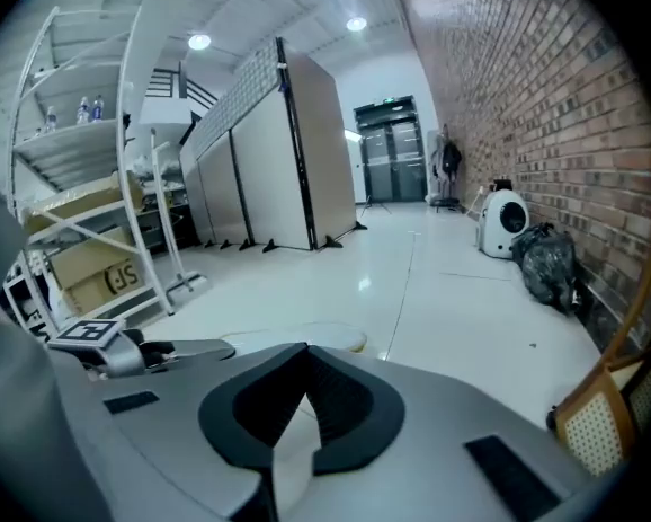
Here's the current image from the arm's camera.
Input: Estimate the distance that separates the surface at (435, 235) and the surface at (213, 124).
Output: 2.63m
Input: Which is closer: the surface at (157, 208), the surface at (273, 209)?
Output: the surface at (273, 209)
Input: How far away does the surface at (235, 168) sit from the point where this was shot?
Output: 1.48m
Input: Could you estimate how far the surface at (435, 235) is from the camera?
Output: 1.41m
